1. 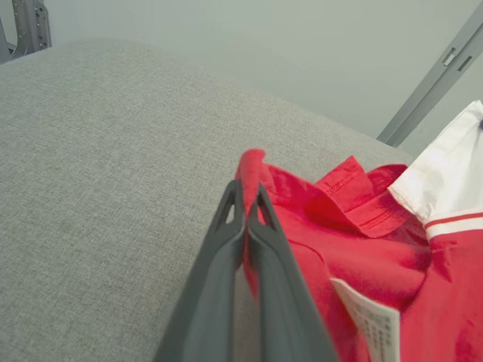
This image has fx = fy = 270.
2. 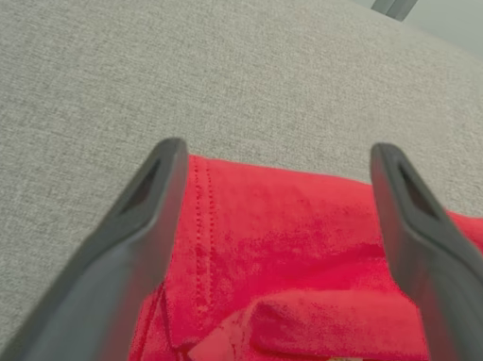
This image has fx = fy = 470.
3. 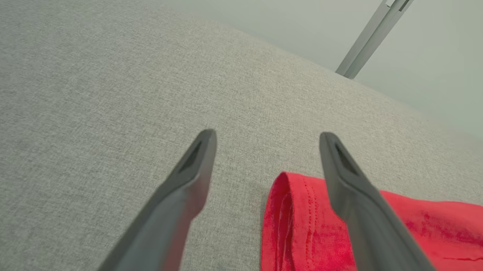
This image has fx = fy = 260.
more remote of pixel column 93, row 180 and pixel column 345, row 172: Pixel column 93, row 180.
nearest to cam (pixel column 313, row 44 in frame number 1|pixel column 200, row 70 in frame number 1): Pixel column 200, row 70 in frame number 1.
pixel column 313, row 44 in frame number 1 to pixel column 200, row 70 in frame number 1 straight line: 0.343 meters.
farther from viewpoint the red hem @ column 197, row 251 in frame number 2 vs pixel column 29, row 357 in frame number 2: The red hem @ column 197, row 251 in frame number 2.
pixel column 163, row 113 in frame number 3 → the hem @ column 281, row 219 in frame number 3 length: 0.126 meters.
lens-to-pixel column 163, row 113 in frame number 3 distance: 0.219 meters.
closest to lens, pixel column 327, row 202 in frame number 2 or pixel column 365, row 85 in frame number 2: Pixel column 327, row 202 in frame number 2.
